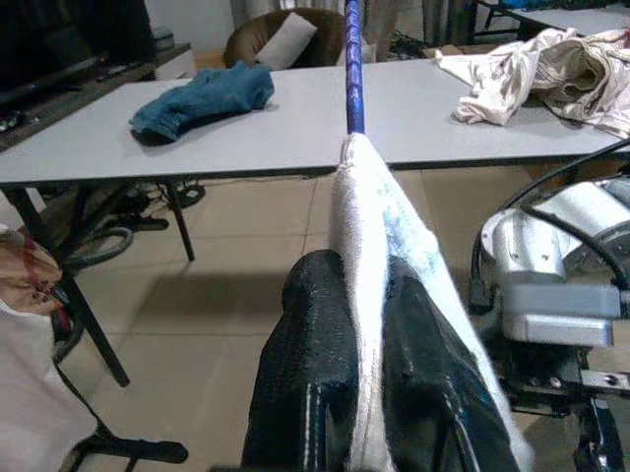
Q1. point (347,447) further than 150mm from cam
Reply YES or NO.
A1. NO

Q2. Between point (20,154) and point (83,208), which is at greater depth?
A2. Point (83,208).

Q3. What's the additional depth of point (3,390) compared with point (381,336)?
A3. Point (3,390) is 617mm farther back.

